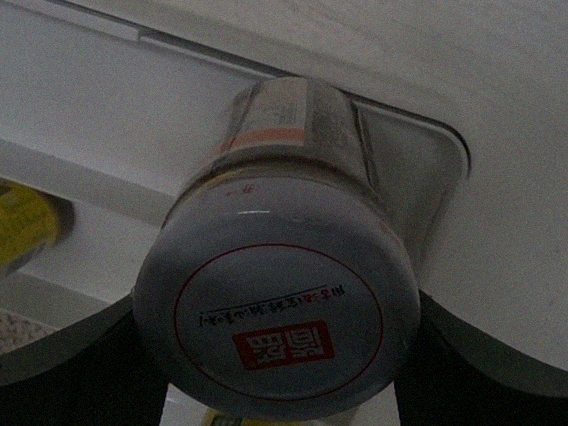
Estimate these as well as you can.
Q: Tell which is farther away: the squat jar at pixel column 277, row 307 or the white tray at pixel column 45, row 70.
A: the white tray
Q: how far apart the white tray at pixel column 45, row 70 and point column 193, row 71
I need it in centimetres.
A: 7.5cm
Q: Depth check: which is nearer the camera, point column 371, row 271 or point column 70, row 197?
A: point column 371, row 271
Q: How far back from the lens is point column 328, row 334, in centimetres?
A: 10.0cm
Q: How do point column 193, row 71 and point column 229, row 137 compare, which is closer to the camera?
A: point column 229, row 137
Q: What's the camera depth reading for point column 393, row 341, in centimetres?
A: 10.0cm
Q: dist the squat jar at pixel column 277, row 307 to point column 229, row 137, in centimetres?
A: 5.2cm
